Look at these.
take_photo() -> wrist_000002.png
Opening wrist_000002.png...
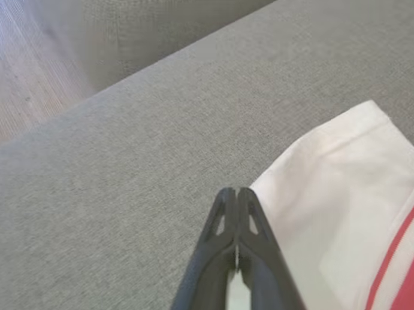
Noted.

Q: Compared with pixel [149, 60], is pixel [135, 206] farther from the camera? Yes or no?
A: no
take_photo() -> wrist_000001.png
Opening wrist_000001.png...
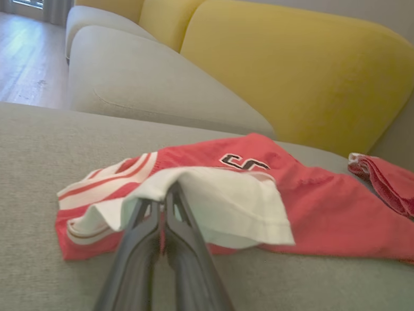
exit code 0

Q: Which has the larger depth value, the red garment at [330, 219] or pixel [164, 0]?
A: pixel [164, 0]
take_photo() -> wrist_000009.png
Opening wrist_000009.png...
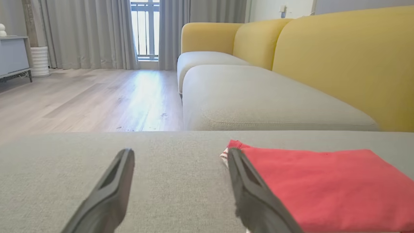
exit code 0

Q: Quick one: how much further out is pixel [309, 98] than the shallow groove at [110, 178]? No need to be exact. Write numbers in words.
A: seventy-six centimetres
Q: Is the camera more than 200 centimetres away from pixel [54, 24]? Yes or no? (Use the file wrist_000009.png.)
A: yes
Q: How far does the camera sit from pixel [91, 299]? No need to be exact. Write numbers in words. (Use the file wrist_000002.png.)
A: sixteen centimetres
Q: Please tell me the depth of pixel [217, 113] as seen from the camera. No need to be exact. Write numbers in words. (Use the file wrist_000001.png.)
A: sixty-eight centimetres
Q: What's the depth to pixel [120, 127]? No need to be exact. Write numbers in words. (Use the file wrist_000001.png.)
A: thirty-four centimetres
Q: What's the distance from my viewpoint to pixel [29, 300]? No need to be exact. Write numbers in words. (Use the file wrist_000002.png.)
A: sixteen centimetres
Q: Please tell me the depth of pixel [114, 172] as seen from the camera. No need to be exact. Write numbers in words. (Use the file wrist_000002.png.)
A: nineteen centimetres
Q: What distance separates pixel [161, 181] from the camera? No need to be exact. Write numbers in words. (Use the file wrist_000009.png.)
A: twenty-nine centimetres
